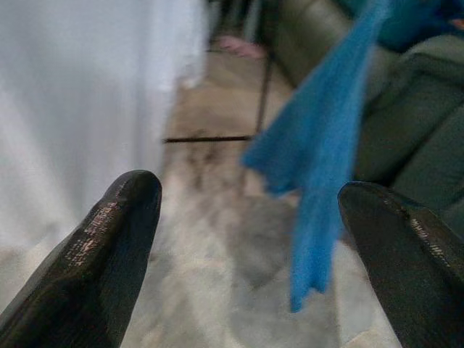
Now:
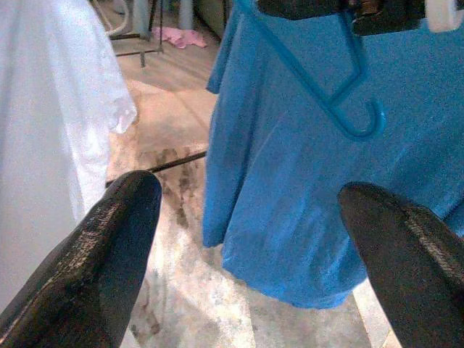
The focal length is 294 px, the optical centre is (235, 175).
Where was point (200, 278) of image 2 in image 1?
[201, 232]
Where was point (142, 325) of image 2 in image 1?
hidden
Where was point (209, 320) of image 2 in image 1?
[199, 266]
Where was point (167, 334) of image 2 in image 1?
[161, 266]
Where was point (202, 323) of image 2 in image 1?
[192, 267]
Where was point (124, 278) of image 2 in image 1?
on the gripper
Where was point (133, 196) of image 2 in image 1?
on the gripper
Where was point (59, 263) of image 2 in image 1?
on the gripper
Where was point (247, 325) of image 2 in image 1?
[230, 280]
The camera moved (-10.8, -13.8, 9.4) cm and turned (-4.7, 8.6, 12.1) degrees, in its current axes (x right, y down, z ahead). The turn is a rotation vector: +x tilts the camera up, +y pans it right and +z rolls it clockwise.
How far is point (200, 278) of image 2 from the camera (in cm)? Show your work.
Match in image 1: (201, 232)
Lens distortion: small
With the camera's turn undone = (201, 232) rotated by (4.7, -8.6, -12.1) degrees = (167, 219)
Shift in y = 219 - 278 = -59 px
Pixels from centre = 219 - 175 = 44 px
Depth = (focal length * move down - pixels from centre * move ahead) / shift = (294 * (-13.8) - 44 * 9.4) / (-59) = (-4057.2 - 413.6) / (-59) = -4470.8 / (-59) = 75.8 cm
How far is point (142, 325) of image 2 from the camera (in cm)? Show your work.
Match in image 1: hidden, so can't triangulate
Depth by eye ~ 67.8 cm
